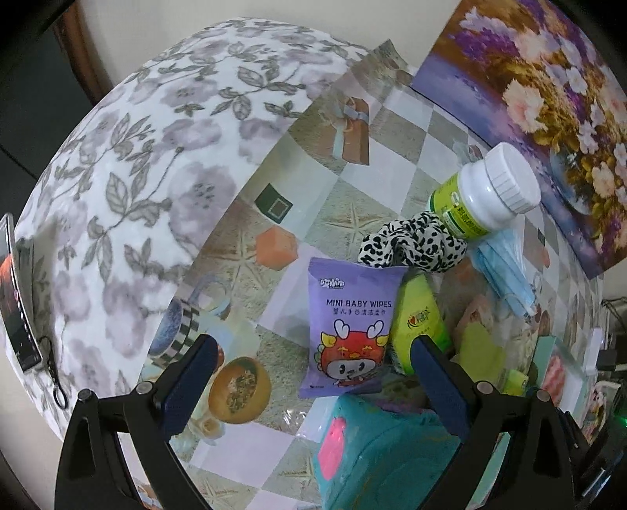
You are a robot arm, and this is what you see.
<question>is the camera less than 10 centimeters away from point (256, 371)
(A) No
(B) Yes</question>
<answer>(A)</answer>
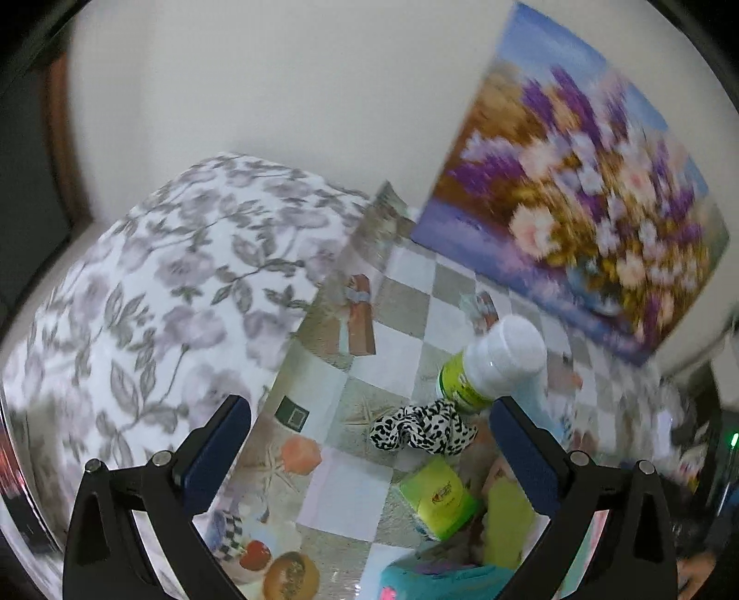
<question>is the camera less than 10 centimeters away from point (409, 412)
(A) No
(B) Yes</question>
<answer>(A)</answer>
